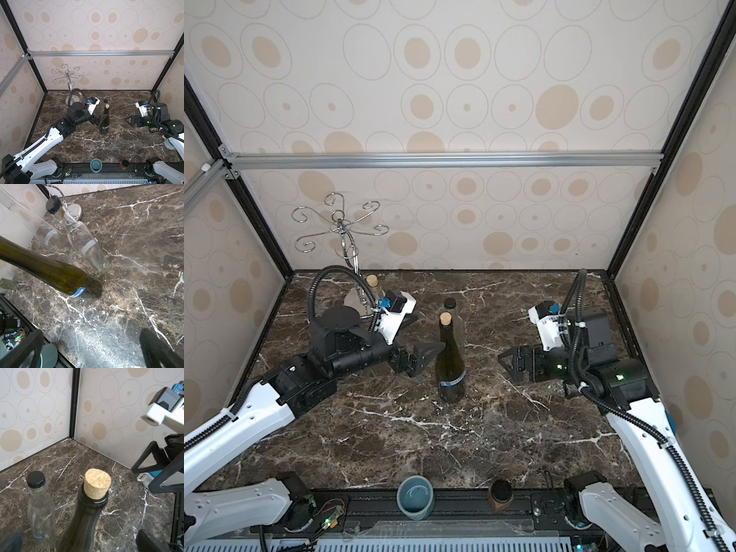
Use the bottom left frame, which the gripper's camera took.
The cork near (x=97, y=483) left of the gripper? (yes/no)
No
Before grasping the black cap near (x=36, y=480), should you move the gripper right? (yes/no)
No
Measure how far the cork near (x=97, y=483) sits above or below the gripper's centerline in the wrist view. Answer in mm. No need to be exact.
38 up
How far in the gripper's pointing direction does the cork near (x=97, y=483) lie beyond the fingertips? Answer in mm. No need to be exact. Digits only.
14
